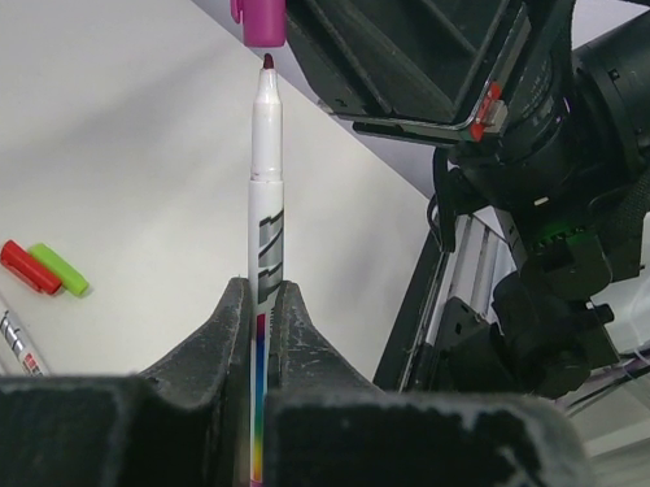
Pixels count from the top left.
Pick the nearer of the point at <182, 259> and the point at <426, 86>. Tell me briefly.
Pretty sure it's the point at <426, 86>.
Camera-to-point at <48, 233> range? Tell me briefly.
About 329 millimetres from the camera.
Measure how far the point at <100, 5> and the point at <558, 26> are from each other. Tell me briefly.
~496 millimetres
distance from camera to the point at <86, 352>? Tell me briefly.
The point at <86, 352> sits about 297 millimetres away.
